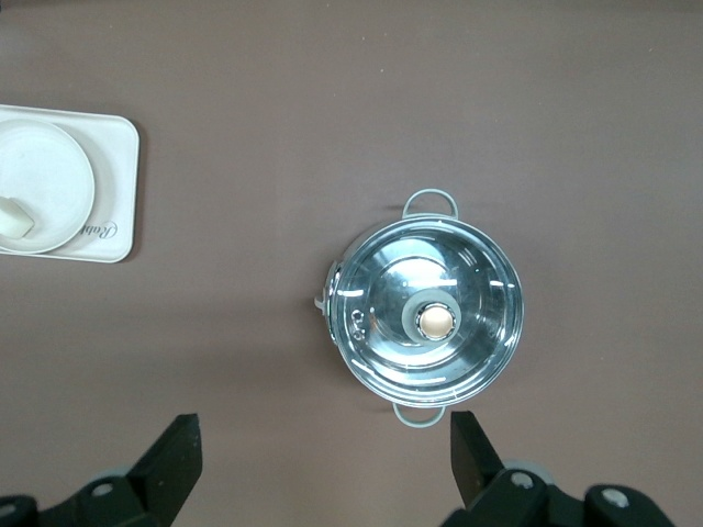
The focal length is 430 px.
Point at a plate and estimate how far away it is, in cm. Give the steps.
Position in the image: (47, 178)
Opposite edges: (47, 123), (47, 250)
Apparent span = 250 − 123 = 127 px
Real span ≈ 19.2 cm
Distance = focal length × real span / apparent span = 430 × 19.2 / 127 = 65.0 cm
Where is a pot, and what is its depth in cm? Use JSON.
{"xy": [421, 301], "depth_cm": 49.3}
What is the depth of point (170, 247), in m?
0.651
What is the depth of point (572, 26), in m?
0.640
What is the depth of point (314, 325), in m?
0.662
